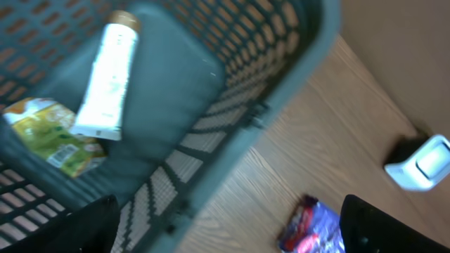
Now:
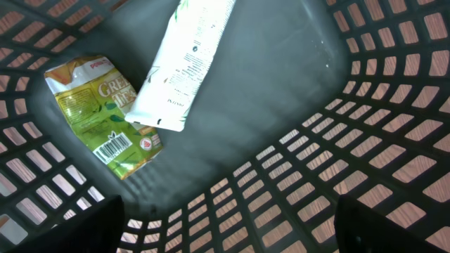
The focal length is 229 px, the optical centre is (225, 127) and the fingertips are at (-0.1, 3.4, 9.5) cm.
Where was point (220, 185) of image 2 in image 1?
[157, 173]
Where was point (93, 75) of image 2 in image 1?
[41, 106]
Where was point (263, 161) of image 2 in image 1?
[186, 144]
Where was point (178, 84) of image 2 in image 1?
[106, 101]
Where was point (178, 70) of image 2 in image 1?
[105, 92]
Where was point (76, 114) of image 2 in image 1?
[31, 136]
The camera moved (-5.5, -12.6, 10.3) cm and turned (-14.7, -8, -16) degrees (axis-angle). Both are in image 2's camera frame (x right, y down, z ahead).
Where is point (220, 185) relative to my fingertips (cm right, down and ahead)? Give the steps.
In image 1: (157, 173)
Lens distortion: small
With the camera's turn undone = (157, 173) rotated by (14.7, 8, 16) degrees = (189, 98)
Disparity in y = 98 - 185 = -87 px
Pixels from centre = 98 - 127 = -29 px
Depth = (focal length · move down - pixels from centre · move ahead) / disparity = (229 · (-12.6) - (-29) · 10.3) / (-87) = (-2885.4 - (-298.7)) / (-87) = -2586.7 / (-87) = 29.7 cm
Right of the camera = (x - centre x) · depth / focal length = (220 - 225) · 29.7 / 229 = -0.6 cm
Down from the camera = (y - centre y) · depth / focal length = (185 - 127) · 29.7 / 229 = 7.5 cm
Offset = (right, down, depth) - fingertips = (-0.6, 7.5, 29.7) - (-0.1, 3.4, 9.5) = (-0.5, 4.1, 20.2) cm
Between the fingers? no
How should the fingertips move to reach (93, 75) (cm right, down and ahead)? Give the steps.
In image 1: (41, 106)
Lens distortion: small
With the camera's turn undone = (41, 106) rotated by (14.7, 8, 16) degrees = (96, 3)
Disparity in y = 3 - 75 = -72 px
Pixels from centre = 3 - 127 = -124 px
Depth = (focal length · move down - pixels from centre · move ahead) / disparity = (229 · (-12.6) - (-124) · 10.3) / (-72) = (-2885.4 - (-1277.2)) / (-72) = -1608.2 / (-72) = 22.3 cm
Right of the camera ≈ -13.0 cm
Down from the camera ≈ -5.1 cm
Offset = (right, down, depth) - fingertips = (-13.0, -5.1, 22.3) - (-0.1, 3.4, 9.5) = (-12.9, -8.5, 12.8) cm
Between the fingers? no
